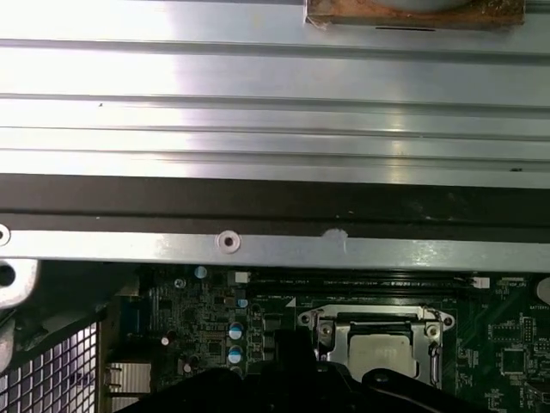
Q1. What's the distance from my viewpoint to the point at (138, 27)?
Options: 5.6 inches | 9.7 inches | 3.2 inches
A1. 9.7 inches

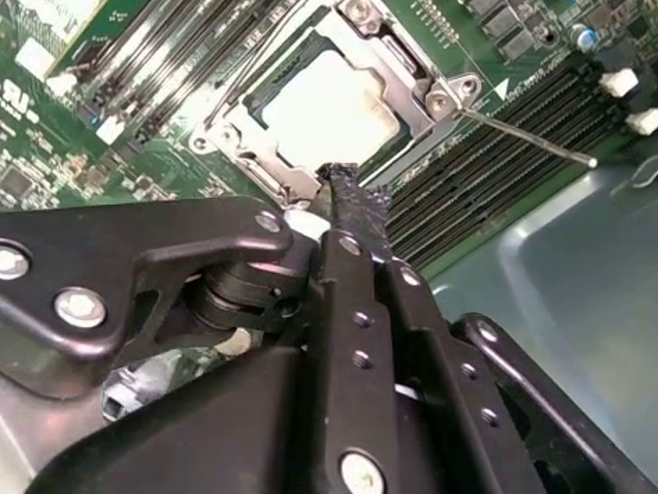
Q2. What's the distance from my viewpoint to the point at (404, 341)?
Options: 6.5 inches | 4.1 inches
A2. 4.1 inches

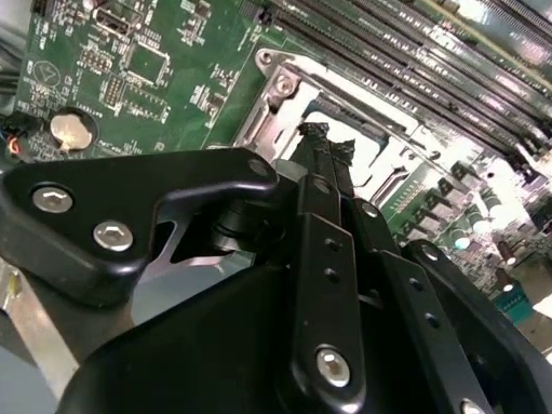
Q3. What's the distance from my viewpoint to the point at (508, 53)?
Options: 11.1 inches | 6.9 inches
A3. 6.9 inches

